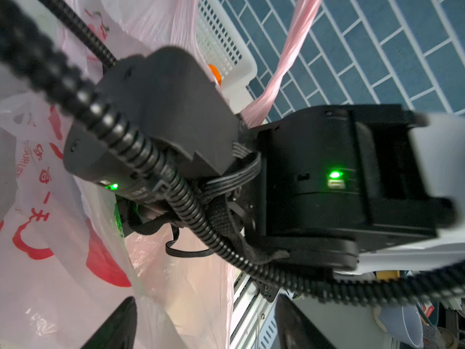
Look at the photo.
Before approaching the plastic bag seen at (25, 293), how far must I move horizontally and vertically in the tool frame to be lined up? It's 0.222 m to the left and 0.129 m down in the gripper's frame.
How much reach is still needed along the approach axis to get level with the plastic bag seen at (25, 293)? It's 0.096 m.
